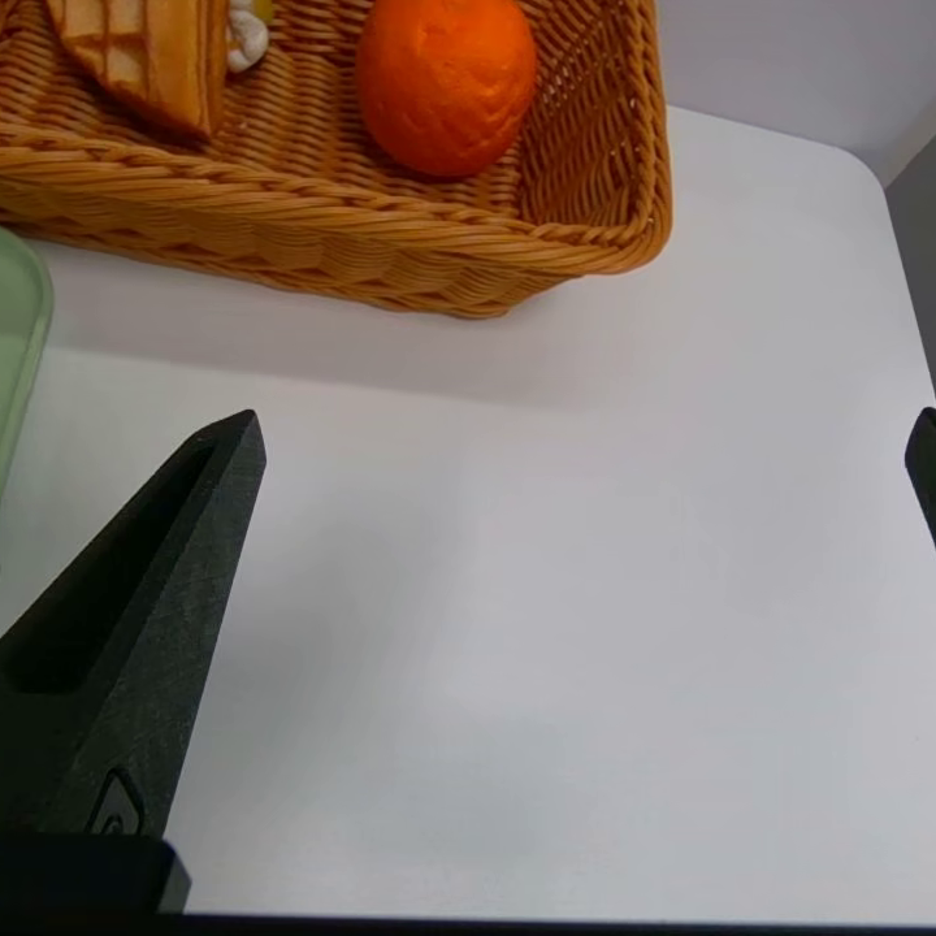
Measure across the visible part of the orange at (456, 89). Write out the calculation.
Real span: about 7.0 cm
Edges: (358, 89), (533, 89)
Span in pixels = 533 - 358 = 175 px
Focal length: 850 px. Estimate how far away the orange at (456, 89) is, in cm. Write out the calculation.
Distance from the camera = focal length * real span / span in pixels = 850 * 7.0 / 175 = 34.0 cm
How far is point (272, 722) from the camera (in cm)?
27.5
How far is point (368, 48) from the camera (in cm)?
33.1
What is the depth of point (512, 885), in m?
0.27
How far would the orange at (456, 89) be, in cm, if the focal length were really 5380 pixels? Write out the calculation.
Distance from the camera = focal length * real span / span in pixels = 5380 * 7.0 / 175 = 215.2 cm
